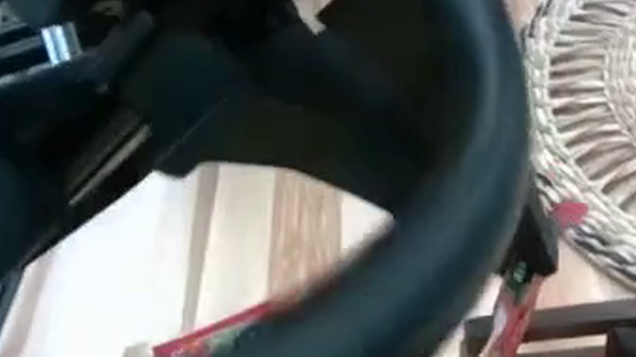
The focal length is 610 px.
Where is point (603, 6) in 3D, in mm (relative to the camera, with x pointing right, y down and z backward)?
(193, -117, -401)

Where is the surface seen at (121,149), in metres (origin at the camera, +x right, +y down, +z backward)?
(-0.041, -0.006, -0.141)

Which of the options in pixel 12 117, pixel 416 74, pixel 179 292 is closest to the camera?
pixel 416 74

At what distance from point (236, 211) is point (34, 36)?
38.5 centimetres

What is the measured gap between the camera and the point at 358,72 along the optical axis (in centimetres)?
11.9

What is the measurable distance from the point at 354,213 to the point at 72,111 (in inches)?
9.46

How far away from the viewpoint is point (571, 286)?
0.897 ft

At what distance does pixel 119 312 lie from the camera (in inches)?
15.04

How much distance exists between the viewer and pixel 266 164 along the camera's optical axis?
0.118 m

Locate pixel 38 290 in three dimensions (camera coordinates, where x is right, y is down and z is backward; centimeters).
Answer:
(-17.9, 7.5, -42.7)

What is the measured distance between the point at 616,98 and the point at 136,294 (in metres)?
0.309

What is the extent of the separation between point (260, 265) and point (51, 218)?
238 millimetres

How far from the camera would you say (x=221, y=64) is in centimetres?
11.0

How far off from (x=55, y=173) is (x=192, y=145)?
1.26 inches

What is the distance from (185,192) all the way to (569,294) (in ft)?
0.880

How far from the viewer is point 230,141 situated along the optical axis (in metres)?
0.115

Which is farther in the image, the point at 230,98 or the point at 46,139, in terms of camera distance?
the point at 46,139

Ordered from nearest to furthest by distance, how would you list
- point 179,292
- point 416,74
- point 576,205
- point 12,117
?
point 416,74 → point 12,117 → point 576,205 → point 179,292

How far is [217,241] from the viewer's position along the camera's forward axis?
1.284 feet

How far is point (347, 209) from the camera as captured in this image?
366 millimetres

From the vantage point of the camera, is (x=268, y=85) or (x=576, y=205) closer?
(x=268, y=85)

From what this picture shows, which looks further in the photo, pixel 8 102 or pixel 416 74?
pixel 8 102

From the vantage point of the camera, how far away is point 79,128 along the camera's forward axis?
0.135 metres
